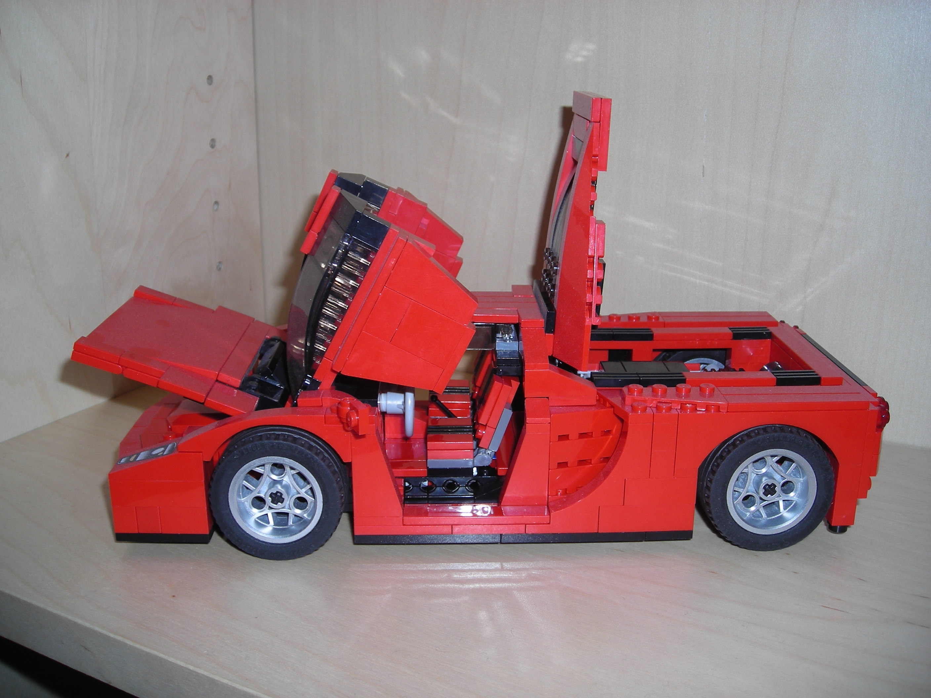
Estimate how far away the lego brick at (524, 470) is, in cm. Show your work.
Opposite edges: (526, 423), (522, 506)
True size ≈ 2.8 cm
Size in pixels = √((526 − 522)² + (506 − 423)²) = 83 px
Focal length ≈ 1020 px
Depth = focal length × true size / size in pixels = 1020 × 2.8 / 83 = 34.4 cm
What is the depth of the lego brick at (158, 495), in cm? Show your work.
Opposite edges: (110, 493), (206, 493)
True size ≈ 3.1 cm
Size in pixels = 206 − 110 = 96 px
Depth = focal length × true size / size in pixels = 1020 × 3.1 / 96 = 32.9 cm
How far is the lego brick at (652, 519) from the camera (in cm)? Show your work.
Opposite edges: (599, 517), (693, 516)
True size ≈ 3.1 cm
Size in pixels = √((693 − 599)² + (517 − 516)²) = 94 px
Depth = focal length × true size / size in pixels = 1020 × 3.1 / 94 = 33.6 cm
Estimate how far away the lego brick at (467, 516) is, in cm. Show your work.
Opposite edges: (403, 514), (547, 514)
True size ≈ 4.8 cm
Size in pixels = 547 − 403 = 144 px
Depth = focal length × true size / size in pixels = 1020 × 4.8 / 144 = 34.0 cm
